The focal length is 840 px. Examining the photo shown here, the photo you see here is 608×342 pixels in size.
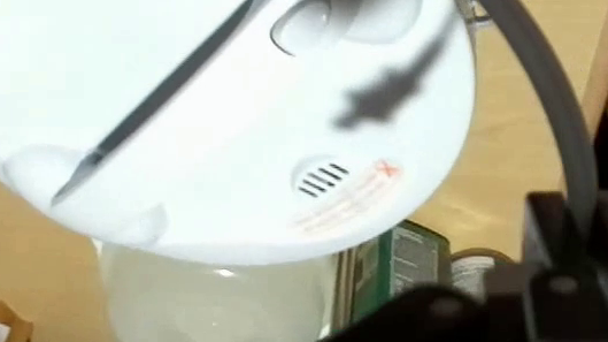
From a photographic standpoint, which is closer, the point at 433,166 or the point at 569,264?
the point at 569,264

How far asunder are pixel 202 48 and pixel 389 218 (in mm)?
145

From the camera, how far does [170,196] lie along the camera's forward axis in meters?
0.444

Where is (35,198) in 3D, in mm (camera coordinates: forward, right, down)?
(449, -133, 14)

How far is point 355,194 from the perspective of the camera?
44.1 centimetres

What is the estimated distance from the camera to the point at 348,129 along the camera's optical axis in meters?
0.402

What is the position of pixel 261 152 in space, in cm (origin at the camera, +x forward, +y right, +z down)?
(41.6, -2.0, -0.9)

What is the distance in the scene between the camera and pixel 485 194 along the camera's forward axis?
0.784 metres

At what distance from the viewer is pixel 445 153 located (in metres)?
0.418

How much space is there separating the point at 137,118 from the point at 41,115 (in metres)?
0.043

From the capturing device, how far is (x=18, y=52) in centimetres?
38.2

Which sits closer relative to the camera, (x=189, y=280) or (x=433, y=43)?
(x=433, y=43)

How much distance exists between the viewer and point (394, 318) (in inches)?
4.62

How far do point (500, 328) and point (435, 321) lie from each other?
0.013 m

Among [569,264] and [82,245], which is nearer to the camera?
[569,264]

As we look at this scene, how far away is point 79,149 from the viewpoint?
42.3 centimetres

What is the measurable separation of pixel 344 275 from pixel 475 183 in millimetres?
149
